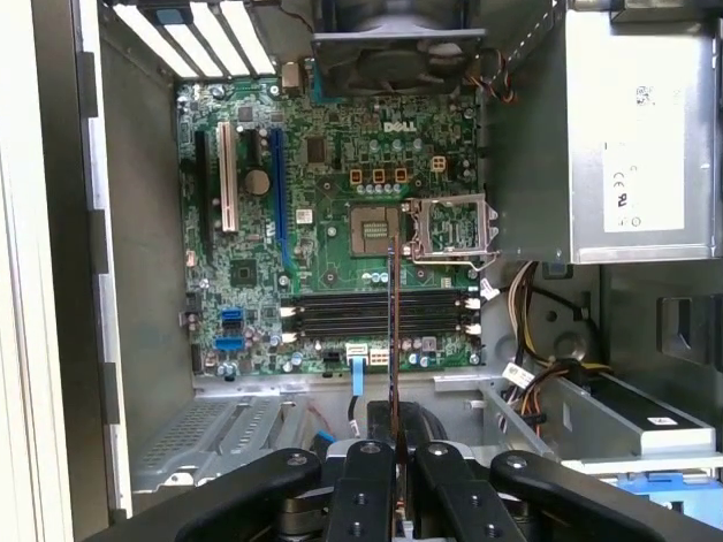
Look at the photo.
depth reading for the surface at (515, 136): 31.1 cm
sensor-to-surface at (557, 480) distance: 9.8 cm
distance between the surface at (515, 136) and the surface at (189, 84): 25.8 cm
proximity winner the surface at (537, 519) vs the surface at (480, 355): The surface at (537, 519)
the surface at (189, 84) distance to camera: 36.8 cm
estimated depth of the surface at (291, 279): 37.8 cm
